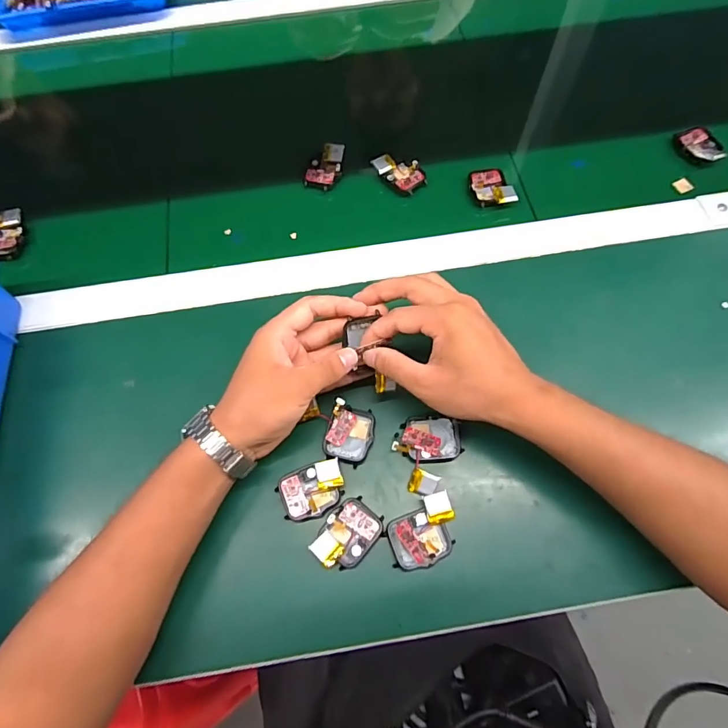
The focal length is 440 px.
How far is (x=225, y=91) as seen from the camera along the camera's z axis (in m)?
1.098

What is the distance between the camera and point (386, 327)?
12.91 inches

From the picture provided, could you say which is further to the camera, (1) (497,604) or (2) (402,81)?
(2) (402,81)

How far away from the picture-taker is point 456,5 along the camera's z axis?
0.927 m

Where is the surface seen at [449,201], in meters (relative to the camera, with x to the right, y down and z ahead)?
(0.091, -0.173, 0.468)

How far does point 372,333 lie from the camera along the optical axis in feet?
1.098

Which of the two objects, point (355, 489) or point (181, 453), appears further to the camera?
point (355, 489)

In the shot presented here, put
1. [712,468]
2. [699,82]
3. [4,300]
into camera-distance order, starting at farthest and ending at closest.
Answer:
[699,82]
[4,300]
[712,468]

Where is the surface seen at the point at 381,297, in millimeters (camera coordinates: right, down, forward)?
(13, -52, 345)

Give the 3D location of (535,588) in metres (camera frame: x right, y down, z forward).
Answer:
(0.126, 0.165, 0.323)

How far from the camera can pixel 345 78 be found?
1.001 metres

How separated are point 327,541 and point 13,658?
193 millimetres

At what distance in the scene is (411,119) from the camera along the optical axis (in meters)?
1.037

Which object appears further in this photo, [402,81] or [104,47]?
[402,81]

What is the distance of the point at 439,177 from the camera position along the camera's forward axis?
1.533 feet

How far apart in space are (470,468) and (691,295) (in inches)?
10.44

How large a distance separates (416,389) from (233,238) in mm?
270

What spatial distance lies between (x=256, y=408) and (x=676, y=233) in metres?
0.432

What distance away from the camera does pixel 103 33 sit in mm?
588

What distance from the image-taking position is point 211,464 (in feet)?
0.982

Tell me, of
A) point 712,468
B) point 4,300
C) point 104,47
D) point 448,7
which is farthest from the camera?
point 448,7

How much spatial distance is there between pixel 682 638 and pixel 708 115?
996mm

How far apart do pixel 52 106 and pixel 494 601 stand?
4.163 ft
